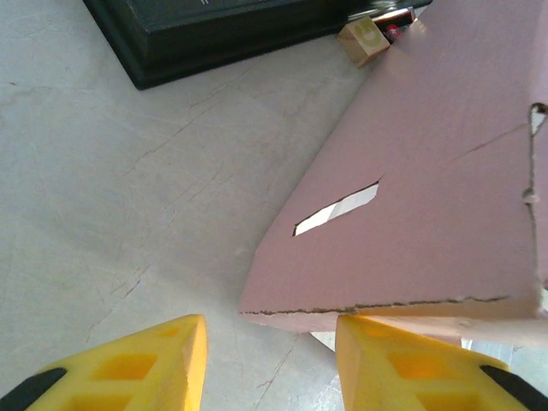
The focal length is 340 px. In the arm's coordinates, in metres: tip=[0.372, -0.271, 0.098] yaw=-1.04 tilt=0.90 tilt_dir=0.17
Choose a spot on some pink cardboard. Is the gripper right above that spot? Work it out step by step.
Pink cardboard: at (417, 253)
Going straight down, the gripper lands at: (206, 335)
Offset right in the image: about 0.018 m
Offset up in the image: about 0.016 m
Image right, in the arm's axes = (cos(yaw), sin(yaw)) = (cos(-1.04), sin(-1.04)) = (0.506, -0.862)
Image up, in the arm's axes = (-sin(yaw), cos(yaw)) = (0.862, 0.506)
Move = offset right * image right + offset up * image up = 0.018 * (0.506, -0.862) + 0.016 * (0.862, 0.506) = (0.023, -0.007) m
Target = tip + move = (0.372, -0.271) + (0.023, -0.007) = (0.395, -0.278) m
Distance to move = sqrt(0.023^2 + (-0.007)^2) = 0.024 m
Lined up (within 0.02 m)? 0.024 >= 0.02, so no
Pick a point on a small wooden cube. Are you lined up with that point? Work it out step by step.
Small wooden cube: at (360, 38)
Going straight down, the gripper lands at: (206, 335)
Offset right in the image: about 0.096 m
Offset up in the image: about 0.203 m
Image right, in the arm's axes = (cos(yaw), sin(yaw)) = (cos(-1.04), sin(-1.04)) = (0.506, -0.862)
Image up, in the arm's axes = (-sin(yaw), cos(yaw)) = (0.862, 0.506)
Move = offset right * image right + offset up * image up = 0.096 * (0.506, -0.862) + 0.203 * (0.862, 0.506) = (0.224, 0.020) m
Target = tip + move = (0.372, -0.271) + (0.224, 0.020) = (0.596, -0.251) m
Distance to move = sqrt(0.224^2 + 0.020^2) = 0.225 m
Lined up (within 0.02 m)? 0.225 >= 0.02, so no
